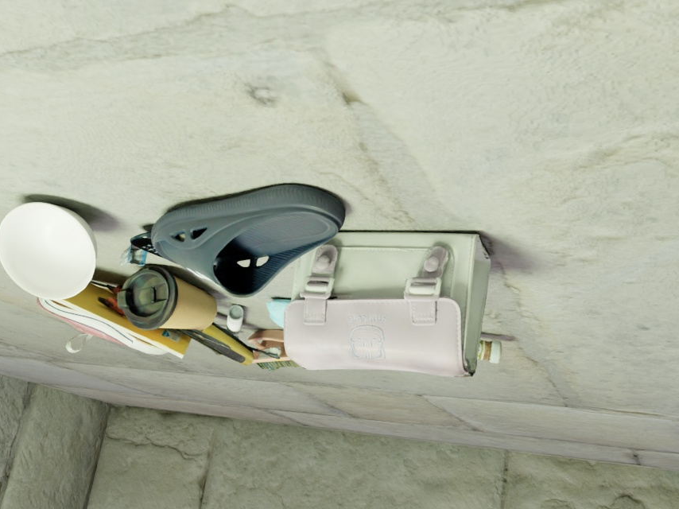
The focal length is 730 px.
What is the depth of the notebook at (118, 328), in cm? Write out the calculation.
Opposite edges: (38, 300), (189, 343)
Physical size across the line of sight ~ 24.0 cm
Apparent size = sqrt((189 - 38)**2 + (343 - 300)**2) = 157 px
Distance from the camera = focal length * physical size / apparent size = 730 * 24.0 / 157 = 111.6 cm
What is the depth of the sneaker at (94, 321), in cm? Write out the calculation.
Opposite edges: (36, 296), (161, 354)
Physical size across the line of sight ~ 23.0 cm
Apparent size = sqrt((161 - 36)**2 + (354 - 296)**2) = 138 px
Distance from the camera = focal length * physical size / apparent size = 730 * 23.0 / 138 = 121.7 cm
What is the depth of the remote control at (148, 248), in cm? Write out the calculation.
Opposite edges: (128, 263), (202, 229)
Physical size across the line of sight ~ 10.0 cm
Apparent size = sqrt((202 - 128)**2 + (263 - 229)**2) = 81 px
Distance from the camera = focal length * physical size / apparent size = 730 * 10.0 / 81 = 90.1 cm
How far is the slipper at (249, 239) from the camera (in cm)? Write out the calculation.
Opposite edges: (152, 247), (346, 206)
Physical size across the line of sight ~ 20.9 cm
Apparent size = sqrt((346 - 152)**2 + (247 - 206)**2) = 198 px
Distance from the camera = focal length * physical size / apparent size = 730 * 20.9 / 198 = 77.1 cm
